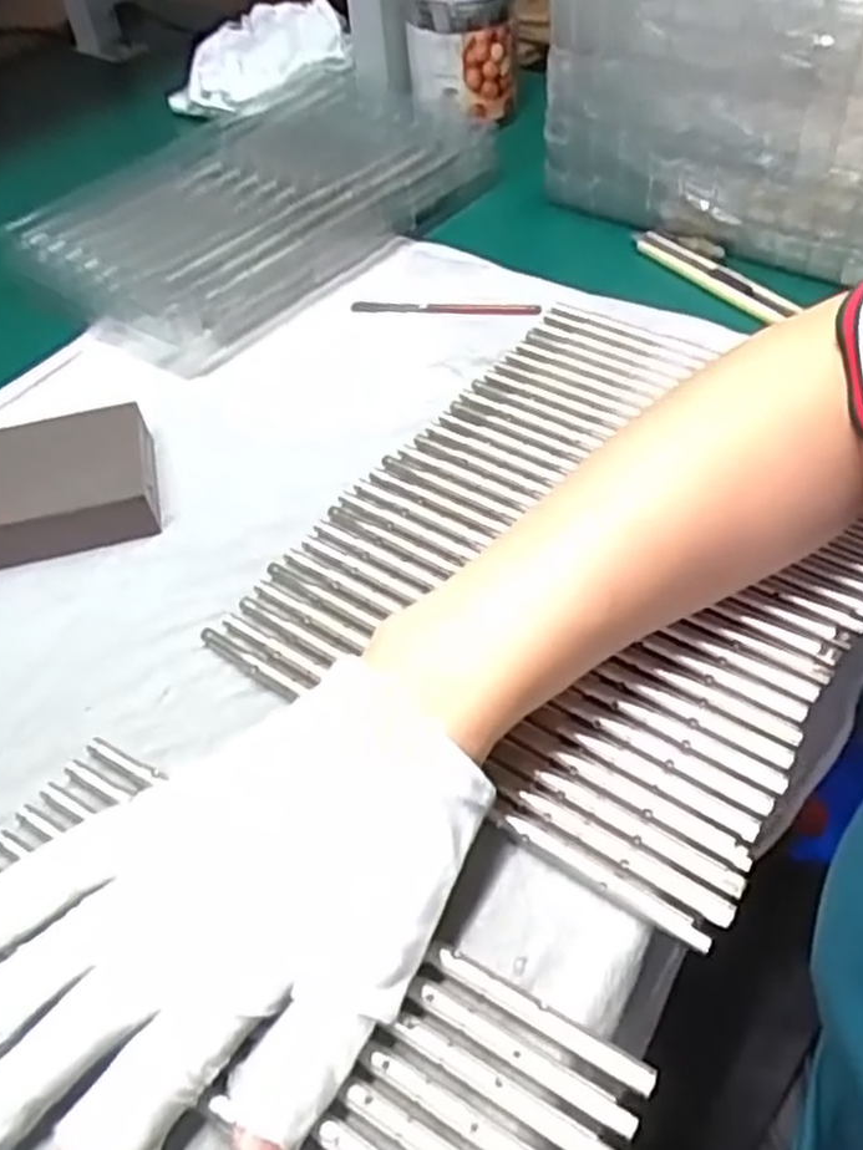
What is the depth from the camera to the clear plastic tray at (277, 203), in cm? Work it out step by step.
Edges: (91, 325), (483, 124)
Actual span across the view ≈ 27.9 cm
Span in the image = √((483 − 91)² + (325 − 124)²) = 441 px
Focal length ≈ 900 px
Distance from the camera = focal length × actual span / span in the image = 900 × 27.9 / 441 = 56.9 cm
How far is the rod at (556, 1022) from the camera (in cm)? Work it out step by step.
Edges: (438, 952), (654, 1088)
Actual span across the view ≈ 7.2 cm
Span in the image = √((654 − 438)² + (1088 − 952)²) = 255 px
Distance from the camera = focal length × actual span / span in the image = 900 × 7.2 / 255 = 25.4 cm
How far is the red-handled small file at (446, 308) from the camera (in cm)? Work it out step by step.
Edges: (349, 307), (541, 311)
Actual span across the view ≈ 11.0 cm
Span in the image = √((541 − 349)² + (311 − 307)²) = 192 px
Distance from the camera = focal length × actual span / span in the image = 900 × 11.0 / 192 = 51.6 cm
